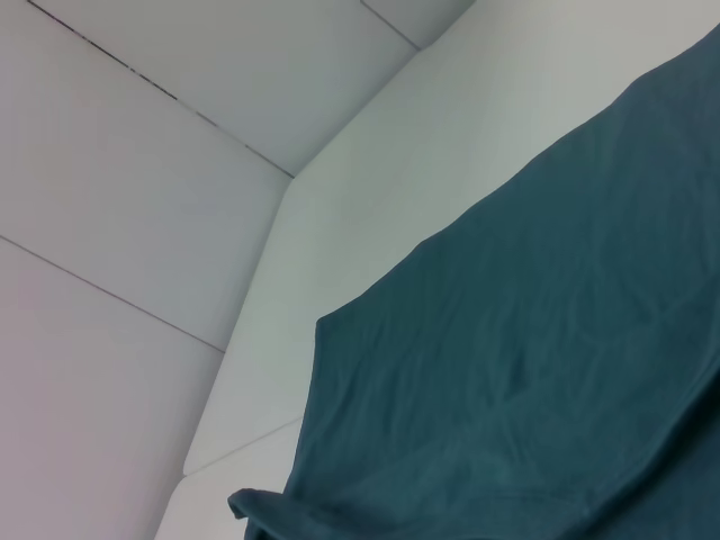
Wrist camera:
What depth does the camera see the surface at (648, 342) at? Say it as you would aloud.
Thirty-seven centimetres

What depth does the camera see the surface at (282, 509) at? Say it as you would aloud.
Fifty-seven centimetres

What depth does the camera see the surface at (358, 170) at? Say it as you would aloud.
Ninety-seven centimetres

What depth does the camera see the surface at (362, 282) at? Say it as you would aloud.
Seventy-five centimetres

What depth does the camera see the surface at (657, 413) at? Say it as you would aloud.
Thirty-five centimetres

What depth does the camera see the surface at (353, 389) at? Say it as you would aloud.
Sixty-three centimetres

